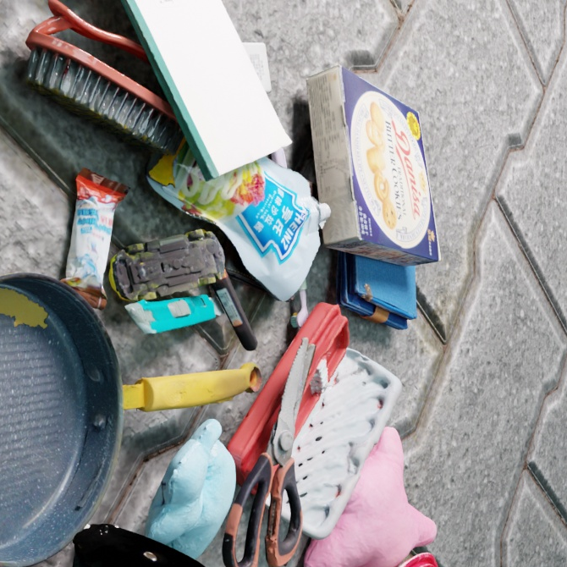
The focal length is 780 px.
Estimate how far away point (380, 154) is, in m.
0.803
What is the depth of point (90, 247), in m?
0.599
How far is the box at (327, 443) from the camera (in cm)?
77.1
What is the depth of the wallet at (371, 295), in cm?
87.6
